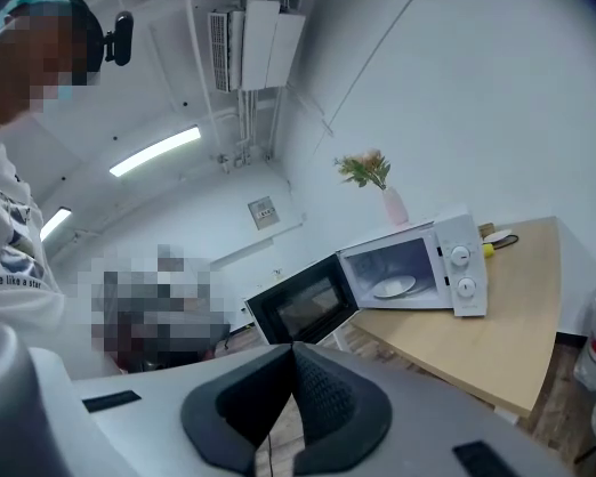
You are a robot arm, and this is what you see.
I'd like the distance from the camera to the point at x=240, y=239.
3.03 meters

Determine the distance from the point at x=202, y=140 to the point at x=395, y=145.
2.50 meters

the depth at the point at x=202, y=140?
2.23 meters

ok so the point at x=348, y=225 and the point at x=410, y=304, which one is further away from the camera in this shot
the point at x=348, y=225

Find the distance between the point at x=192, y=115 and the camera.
1.73 meters

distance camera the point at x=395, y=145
1.10 meters

